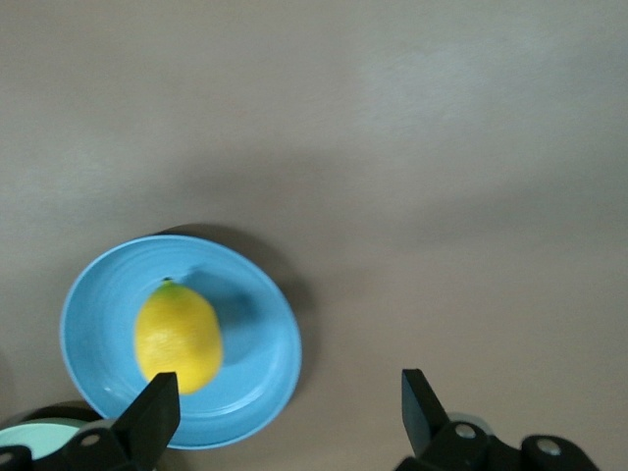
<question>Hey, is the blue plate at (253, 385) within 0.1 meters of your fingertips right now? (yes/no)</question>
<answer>no</answer>
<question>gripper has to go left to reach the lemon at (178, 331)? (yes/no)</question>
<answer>yes</answer>
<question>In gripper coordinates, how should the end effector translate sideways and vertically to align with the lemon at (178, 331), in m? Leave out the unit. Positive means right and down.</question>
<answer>(-0.088, 0.021)</answer>
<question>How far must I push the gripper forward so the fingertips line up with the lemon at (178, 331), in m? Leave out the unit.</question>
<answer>0.108</answer>
